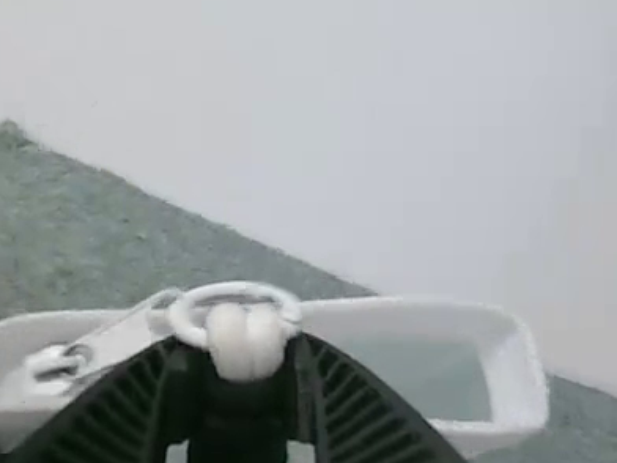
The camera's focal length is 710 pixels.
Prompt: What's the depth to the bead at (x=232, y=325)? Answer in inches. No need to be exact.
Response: 5 in

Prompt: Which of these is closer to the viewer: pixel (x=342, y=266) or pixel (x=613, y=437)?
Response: pixel (x=613, y=437)

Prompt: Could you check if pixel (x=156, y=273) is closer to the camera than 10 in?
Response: no

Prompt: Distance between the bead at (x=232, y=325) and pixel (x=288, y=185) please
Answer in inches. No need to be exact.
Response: 16 in

